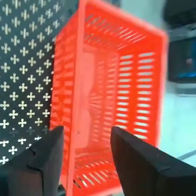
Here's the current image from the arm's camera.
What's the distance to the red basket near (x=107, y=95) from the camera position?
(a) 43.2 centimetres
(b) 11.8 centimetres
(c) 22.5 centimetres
(c)
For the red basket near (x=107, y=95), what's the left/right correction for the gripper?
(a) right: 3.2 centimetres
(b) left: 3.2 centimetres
(a)
